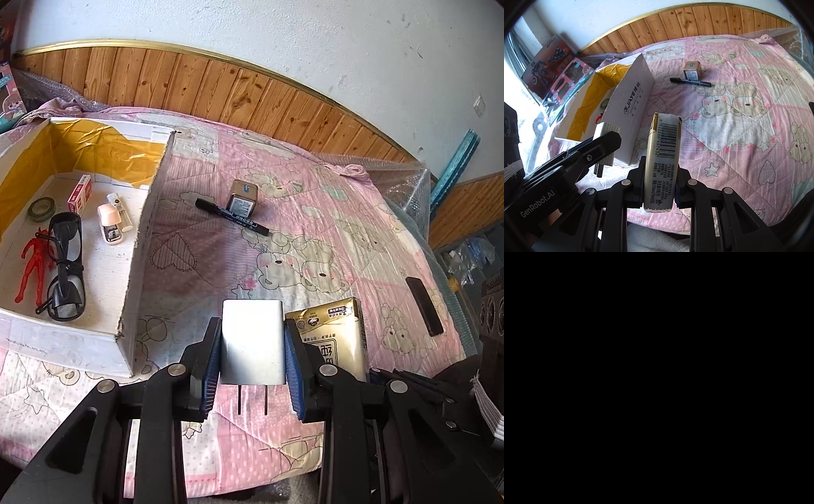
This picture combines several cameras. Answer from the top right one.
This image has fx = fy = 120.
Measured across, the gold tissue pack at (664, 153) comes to 2.4 centimeters.
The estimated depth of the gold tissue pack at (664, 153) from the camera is 8.4 centimeters.
